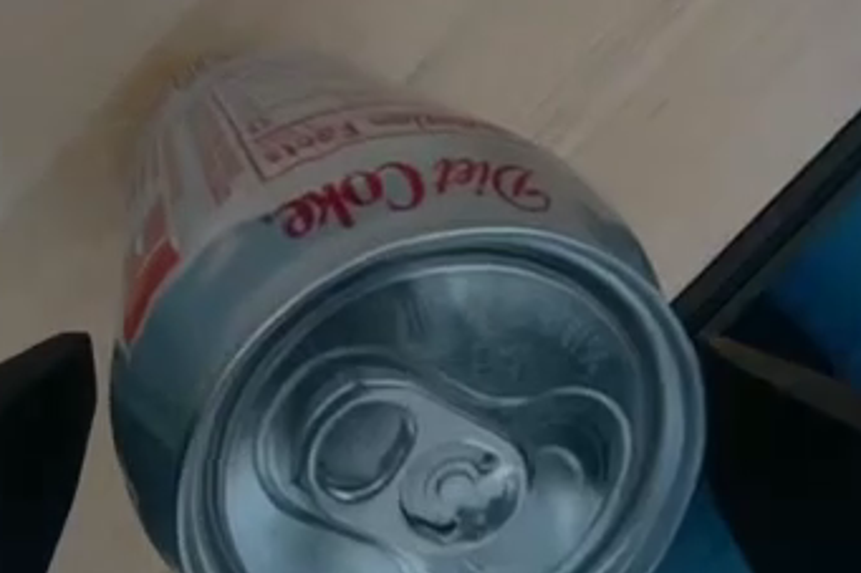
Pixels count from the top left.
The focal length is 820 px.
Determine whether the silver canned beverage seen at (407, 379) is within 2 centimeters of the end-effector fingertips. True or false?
false
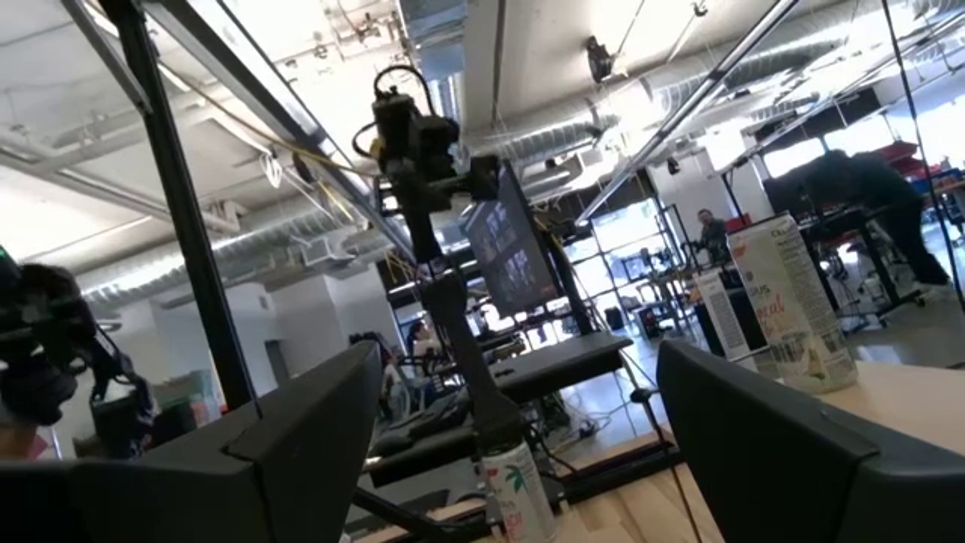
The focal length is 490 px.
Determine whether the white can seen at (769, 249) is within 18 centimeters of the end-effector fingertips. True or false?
false
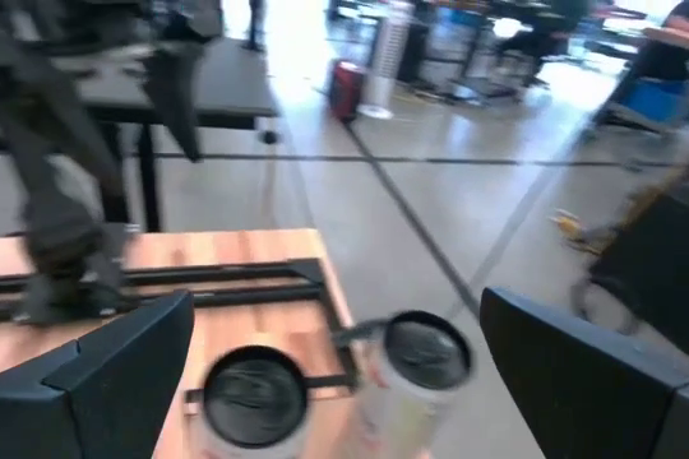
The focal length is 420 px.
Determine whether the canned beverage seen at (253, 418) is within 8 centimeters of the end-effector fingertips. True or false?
false
